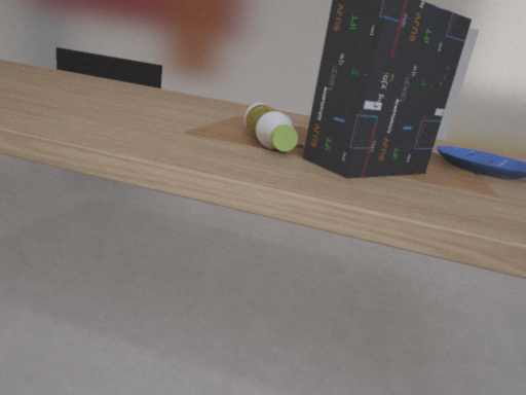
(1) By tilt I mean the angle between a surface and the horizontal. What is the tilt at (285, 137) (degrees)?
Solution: Roughly 90°
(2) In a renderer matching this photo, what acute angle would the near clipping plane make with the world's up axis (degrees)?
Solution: Roughly 19°
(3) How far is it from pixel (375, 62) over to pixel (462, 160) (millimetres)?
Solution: Roughly 253 millimetres
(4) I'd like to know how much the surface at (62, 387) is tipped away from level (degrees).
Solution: Roughly 0°
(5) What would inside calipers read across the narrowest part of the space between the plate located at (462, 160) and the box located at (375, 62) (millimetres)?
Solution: Roughly 85 millimetres
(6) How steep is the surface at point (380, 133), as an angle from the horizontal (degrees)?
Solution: Roughly 90°
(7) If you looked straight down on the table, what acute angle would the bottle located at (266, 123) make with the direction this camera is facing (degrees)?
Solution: Roughly 17°
